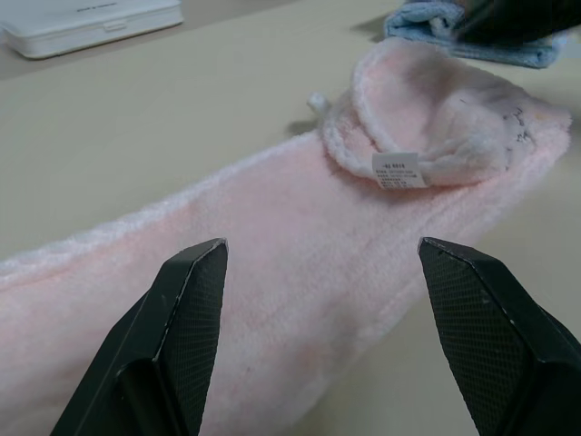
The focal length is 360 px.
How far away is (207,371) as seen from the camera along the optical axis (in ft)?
0.267

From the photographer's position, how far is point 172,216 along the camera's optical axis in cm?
17.3

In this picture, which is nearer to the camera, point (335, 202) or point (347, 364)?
point (347, 364)

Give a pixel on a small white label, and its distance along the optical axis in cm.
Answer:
(399,170), 16.4 cm

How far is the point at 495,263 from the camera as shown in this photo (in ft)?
0.250

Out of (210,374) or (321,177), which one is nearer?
(210,374)

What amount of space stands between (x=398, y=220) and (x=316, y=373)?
0.079 m

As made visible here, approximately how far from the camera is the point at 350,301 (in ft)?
0.454

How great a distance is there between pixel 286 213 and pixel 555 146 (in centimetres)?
13.3

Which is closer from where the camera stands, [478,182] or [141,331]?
[141,331]

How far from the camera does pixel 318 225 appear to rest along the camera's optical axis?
0.543 ft

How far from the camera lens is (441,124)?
0.581ft

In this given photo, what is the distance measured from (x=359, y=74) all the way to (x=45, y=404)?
203mm

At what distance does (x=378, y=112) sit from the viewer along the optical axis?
0.196m

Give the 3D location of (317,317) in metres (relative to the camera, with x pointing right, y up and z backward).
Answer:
(0.010, -0.037, -0.134)

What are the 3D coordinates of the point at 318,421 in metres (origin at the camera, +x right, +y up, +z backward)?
(0.009, -0.062, -0.109)

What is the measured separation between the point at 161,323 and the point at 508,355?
0.202ft

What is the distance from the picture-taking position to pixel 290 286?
0.143m
